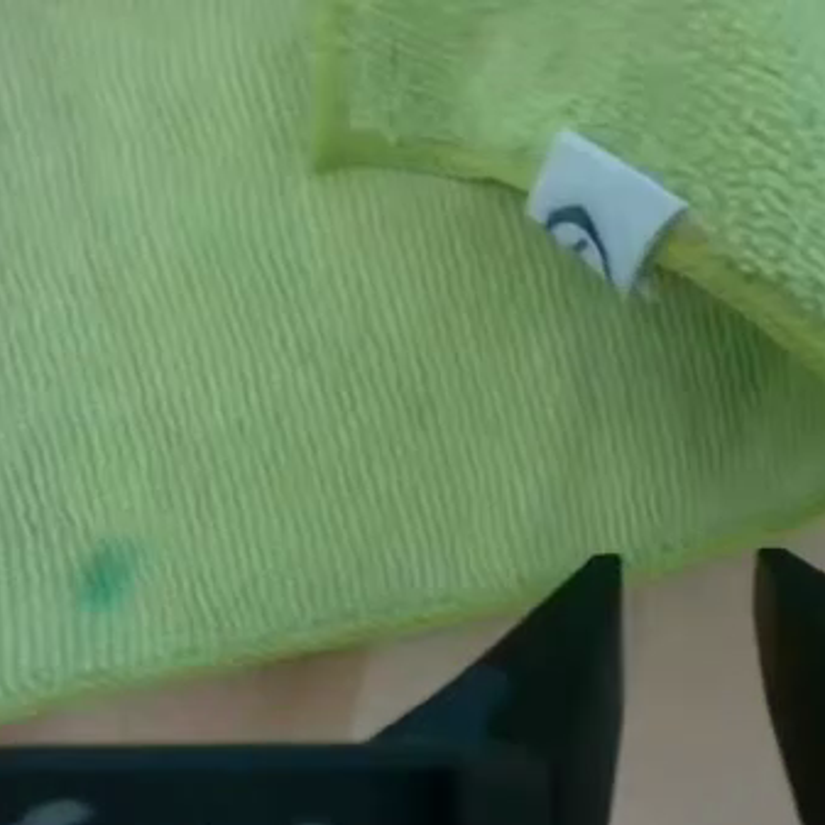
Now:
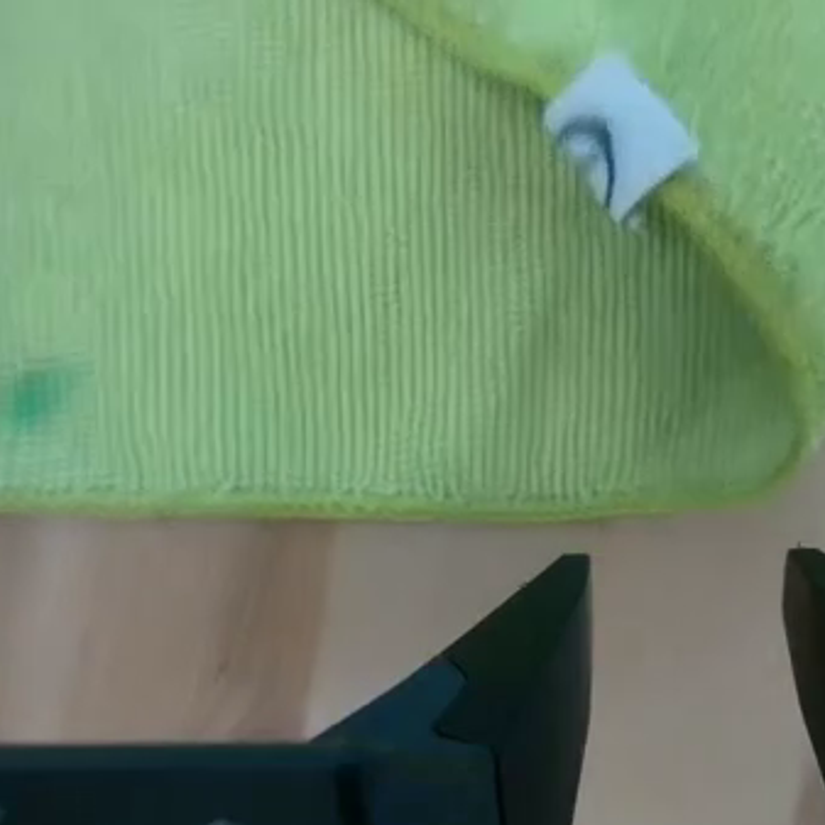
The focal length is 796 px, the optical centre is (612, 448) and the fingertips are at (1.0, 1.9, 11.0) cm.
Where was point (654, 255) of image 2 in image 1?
[671, 317]
